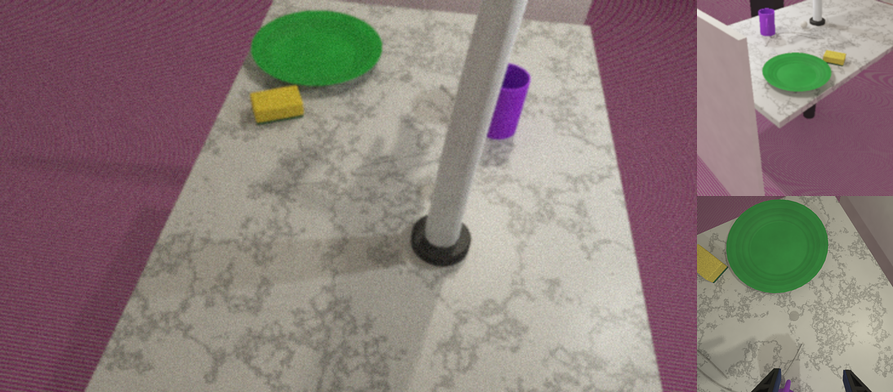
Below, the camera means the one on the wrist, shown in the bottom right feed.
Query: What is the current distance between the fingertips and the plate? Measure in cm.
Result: 37.3 cm
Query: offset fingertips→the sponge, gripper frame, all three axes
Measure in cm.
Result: 26.6 cm to the left, then 9.4 cm up, then 27.9 cm forward
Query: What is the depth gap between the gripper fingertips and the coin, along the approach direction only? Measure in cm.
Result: 26.3 cm
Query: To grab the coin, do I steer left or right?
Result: left
